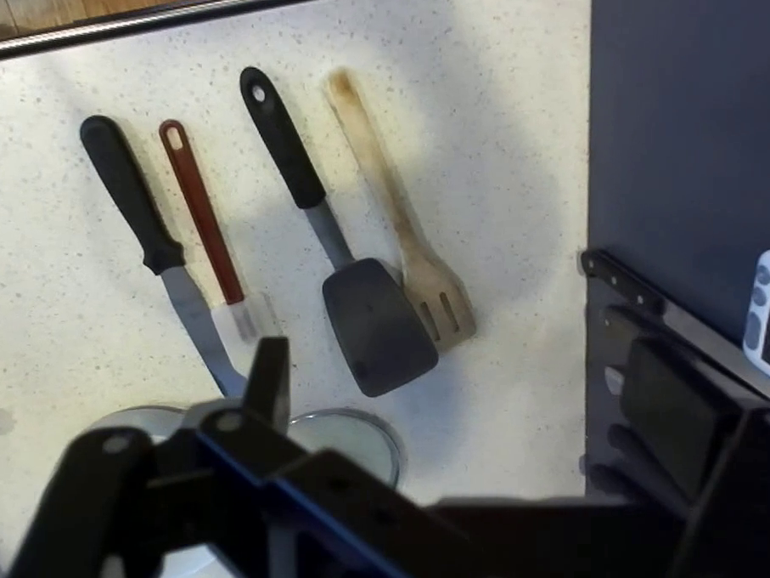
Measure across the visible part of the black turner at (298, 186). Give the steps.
Real size ≈ 29.0 cm
Edges: (240, 78), (406, 383)
Size in the image = √((406 − 240)² + (383 − 78)²) = 347 px
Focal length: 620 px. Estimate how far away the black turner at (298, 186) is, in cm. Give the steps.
Distance = focal length × real size ÷ size in the image = 620 × 29.0 ÷ 347 = 51.8 cm
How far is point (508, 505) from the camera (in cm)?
9.7
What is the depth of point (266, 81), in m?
0.48
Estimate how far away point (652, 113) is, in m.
0.48
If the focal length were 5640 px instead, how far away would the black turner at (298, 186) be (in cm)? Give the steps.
Distance = focal length × real size ÷ size in the image = 5640 × 29.0 ÷ 347 = 471.4 cm
